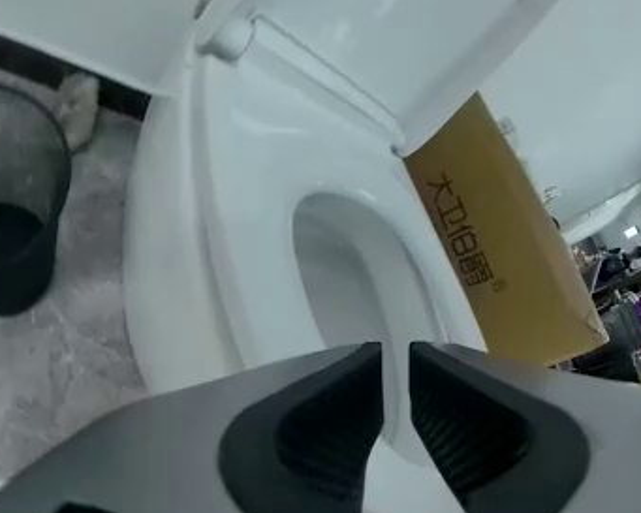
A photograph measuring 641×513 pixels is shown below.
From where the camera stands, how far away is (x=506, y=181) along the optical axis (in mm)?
599

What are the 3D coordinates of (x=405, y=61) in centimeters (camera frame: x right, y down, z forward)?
(11.6, -29.4, 35.0)

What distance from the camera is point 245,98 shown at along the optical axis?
0.26m

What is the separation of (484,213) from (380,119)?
1.377 ft

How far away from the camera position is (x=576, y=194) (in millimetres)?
1937

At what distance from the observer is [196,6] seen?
10.34 inches

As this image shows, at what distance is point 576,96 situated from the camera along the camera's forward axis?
0.73 metres

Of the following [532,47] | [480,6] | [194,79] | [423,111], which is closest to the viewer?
[194,79]

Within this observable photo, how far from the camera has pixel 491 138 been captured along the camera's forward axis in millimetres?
628

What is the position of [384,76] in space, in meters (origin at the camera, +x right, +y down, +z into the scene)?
(0.086, -0.272, 0.366)

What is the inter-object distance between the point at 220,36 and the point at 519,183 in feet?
2.27

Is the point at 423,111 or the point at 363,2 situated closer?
the point at 363,2

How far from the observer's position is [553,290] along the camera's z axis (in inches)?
20.19

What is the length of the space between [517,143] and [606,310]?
2.91 metres

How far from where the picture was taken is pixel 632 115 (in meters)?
0.85

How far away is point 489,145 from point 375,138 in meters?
0.44

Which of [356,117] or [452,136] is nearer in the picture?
[356,117]

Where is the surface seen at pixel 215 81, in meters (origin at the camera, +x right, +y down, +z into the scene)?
(-0.105, -0.156, 0.235)

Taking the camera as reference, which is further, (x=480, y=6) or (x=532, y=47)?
(x=532, y=47)

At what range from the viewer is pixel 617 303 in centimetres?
203.0

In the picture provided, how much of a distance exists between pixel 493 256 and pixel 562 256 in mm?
171

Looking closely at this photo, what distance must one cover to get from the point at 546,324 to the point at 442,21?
26.16 inches

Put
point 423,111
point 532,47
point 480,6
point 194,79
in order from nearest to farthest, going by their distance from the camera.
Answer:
point 194,79, point 480,6, point 423,111, point 532,47
